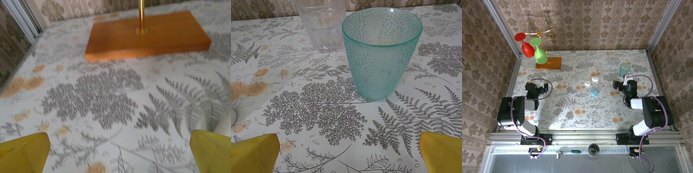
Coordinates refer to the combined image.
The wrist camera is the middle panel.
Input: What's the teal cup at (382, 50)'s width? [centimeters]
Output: 6.9 centimeters
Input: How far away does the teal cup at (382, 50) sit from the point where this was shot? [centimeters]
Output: 11.6 centimeters
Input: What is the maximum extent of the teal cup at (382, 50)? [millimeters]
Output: 103 millimeters
